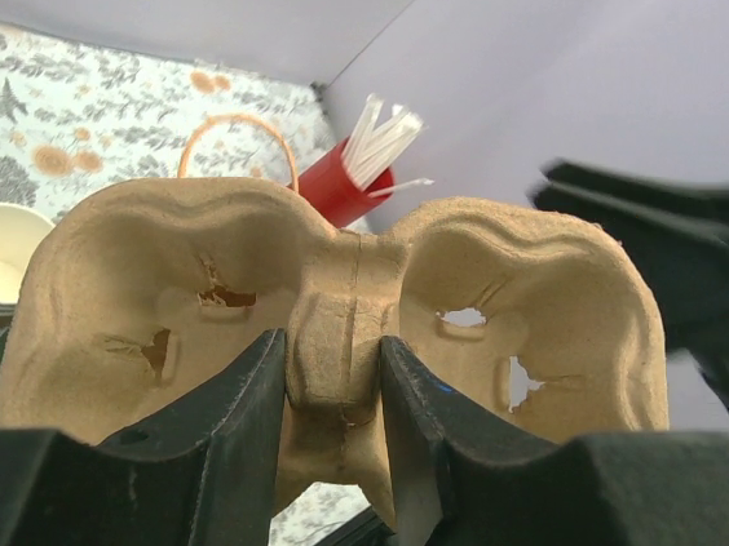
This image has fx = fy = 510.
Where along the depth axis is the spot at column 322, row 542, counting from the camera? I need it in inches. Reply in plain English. The depth of the spot at column 322, row 542 is 24.0 inches.
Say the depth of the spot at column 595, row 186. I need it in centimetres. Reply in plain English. Seen from the camera, the spot at column 595, row 186 lies at a depth of 27.6 centimetres.
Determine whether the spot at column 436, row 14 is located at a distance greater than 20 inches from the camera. Yep
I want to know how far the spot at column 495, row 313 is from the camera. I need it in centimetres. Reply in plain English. The estimated depth of the spot at column 495, row 313 from the camera is 18.9 centimetres.
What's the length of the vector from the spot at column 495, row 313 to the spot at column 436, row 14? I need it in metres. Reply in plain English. Going straight from the spot at column 495, row 313 to the spot at column 436, row 14 covers 0.803 metres.
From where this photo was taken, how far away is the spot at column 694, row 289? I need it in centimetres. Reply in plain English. Measured from the camera, the spot at column 694, row 289 is 23.5 centimetres away.
